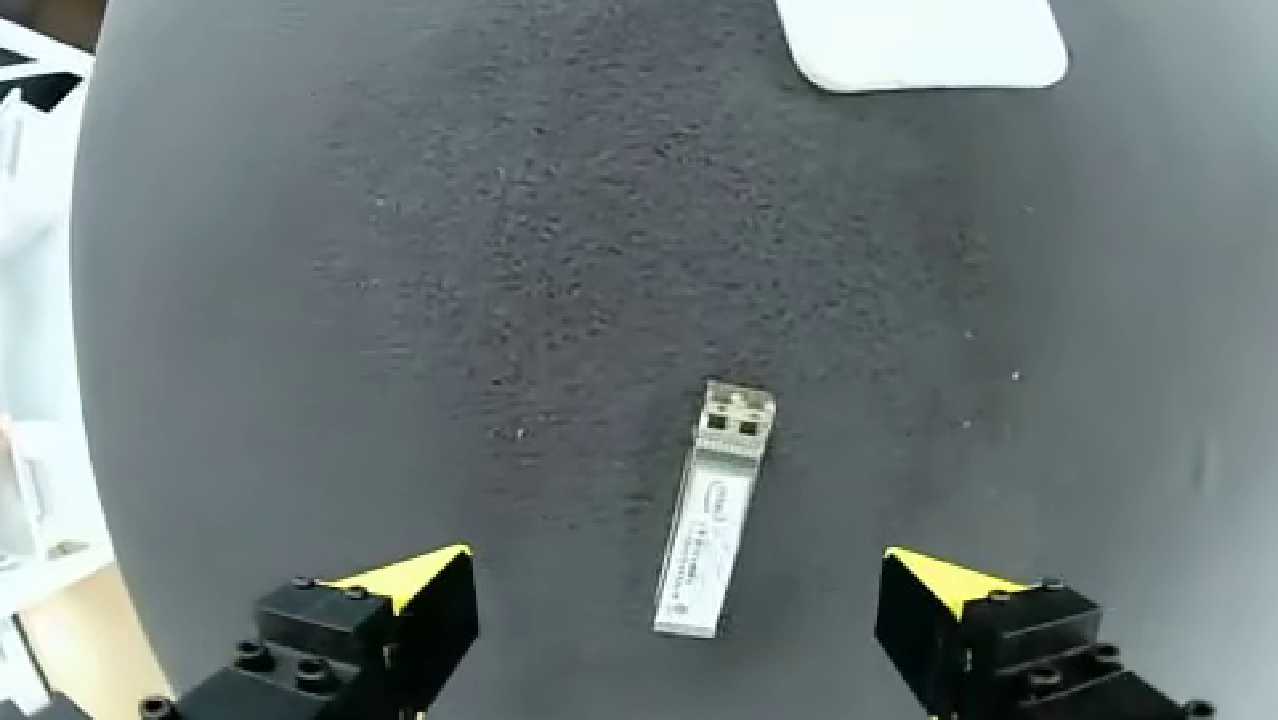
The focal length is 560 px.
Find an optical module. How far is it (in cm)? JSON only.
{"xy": [708, 508], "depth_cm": 11.1}
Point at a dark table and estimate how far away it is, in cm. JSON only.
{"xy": [386, 235], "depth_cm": 11.2}
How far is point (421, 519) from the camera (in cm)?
11.5
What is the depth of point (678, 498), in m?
0.117
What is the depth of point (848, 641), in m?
0.121
